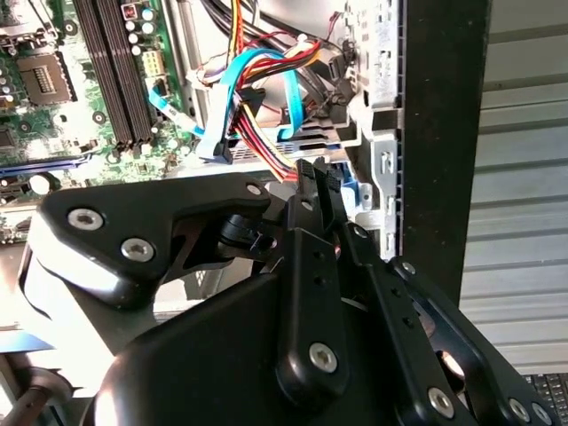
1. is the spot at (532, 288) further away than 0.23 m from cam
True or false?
true
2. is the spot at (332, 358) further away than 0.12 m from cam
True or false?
false
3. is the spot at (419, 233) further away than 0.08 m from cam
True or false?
true
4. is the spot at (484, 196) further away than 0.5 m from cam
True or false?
false
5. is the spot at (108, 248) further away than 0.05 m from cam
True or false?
true
